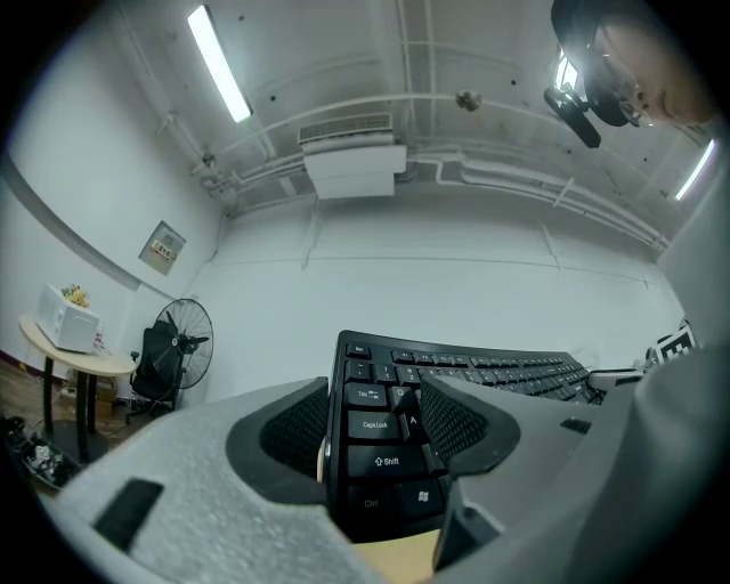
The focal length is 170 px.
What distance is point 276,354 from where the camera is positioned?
4.113 feet

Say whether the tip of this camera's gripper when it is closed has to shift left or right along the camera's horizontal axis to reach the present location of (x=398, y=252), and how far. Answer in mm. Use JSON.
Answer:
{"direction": "right", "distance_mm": 255}

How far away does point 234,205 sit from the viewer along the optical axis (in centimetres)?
199.5

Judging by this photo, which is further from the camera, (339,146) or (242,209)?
(242,209)

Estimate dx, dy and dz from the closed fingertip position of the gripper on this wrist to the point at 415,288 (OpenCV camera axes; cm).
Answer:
(36.1, -9.0, 122.7)

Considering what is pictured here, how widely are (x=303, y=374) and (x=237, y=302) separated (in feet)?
3.530

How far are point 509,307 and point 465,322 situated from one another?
416 mm

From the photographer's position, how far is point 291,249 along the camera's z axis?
1.717 m

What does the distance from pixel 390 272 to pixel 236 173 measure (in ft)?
7.359

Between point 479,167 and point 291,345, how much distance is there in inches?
85.21

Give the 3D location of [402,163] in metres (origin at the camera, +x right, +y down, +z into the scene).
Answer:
(0.292, -1.150, 1.310)

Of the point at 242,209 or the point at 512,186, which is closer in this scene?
the point at 512,186

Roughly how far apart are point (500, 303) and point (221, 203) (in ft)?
11.715

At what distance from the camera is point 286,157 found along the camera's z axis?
58.89 inches

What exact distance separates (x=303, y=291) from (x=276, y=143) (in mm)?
1717

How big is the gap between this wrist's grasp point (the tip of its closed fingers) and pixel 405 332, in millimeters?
1141

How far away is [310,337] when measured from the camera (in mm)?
1281

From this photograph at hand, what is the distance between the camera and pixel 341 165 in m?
1.378

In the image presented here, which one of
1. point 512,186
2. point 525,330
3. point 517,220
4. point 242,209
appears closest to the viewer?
point 525,330

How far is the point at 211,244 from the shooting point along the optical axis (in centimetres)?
189.8

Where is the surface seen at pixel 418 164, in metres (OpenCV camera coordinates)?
(0.534, -1.401, 1.595)

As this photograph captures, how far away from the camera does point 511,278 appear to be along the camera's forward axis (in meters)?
1.245

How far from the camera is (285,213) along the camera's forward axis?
2.021 metres

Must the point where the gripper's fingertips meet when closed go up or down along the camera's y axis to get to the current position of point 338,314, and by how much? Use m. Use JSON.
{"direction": "down", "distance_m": 0.117}

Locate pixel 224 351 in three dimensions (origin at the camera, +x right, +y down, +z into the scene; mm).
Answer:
(-1389, 569, 1317)

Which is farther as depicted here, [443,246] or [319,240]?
[319,240]

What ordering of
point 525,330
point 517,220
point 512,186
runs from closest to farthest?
1. point 525,330
2. point 512,186
3. point 517,220
